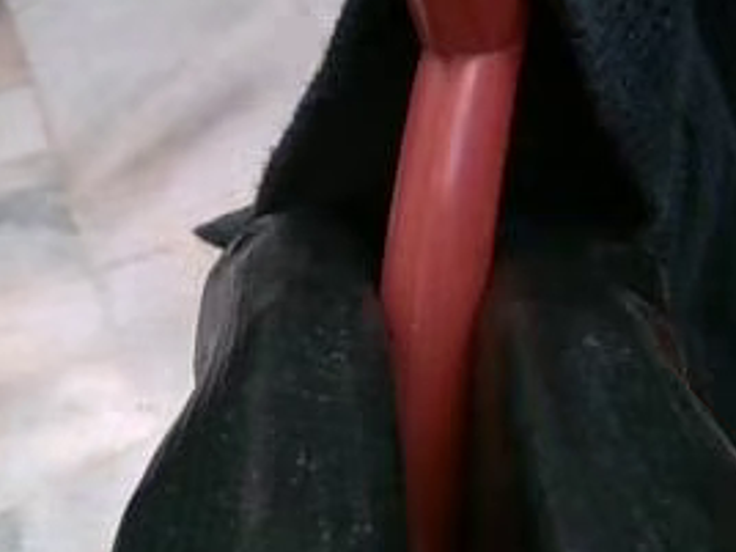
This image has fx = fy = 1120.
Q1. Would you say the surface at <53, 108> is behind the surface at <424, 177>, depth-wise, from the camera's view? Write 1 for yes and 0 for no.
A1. 1

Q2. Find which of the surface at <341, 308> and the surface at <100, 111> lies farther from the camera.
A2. the surface at <100, 111>

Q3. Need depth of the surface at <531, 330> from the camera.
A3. approx. 70mm

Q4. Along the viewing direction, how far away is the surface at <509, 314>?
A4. approx. 72mm

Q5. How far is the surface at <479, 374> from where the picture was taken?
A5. approx. 73mm

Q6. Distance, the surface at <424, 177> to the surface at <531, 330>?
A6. approx. 14mm

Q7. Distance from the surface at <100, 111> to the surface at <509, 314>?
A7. approx. 1182mm

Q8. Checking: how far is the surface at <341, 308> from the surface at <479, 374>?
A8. approx. 10mm

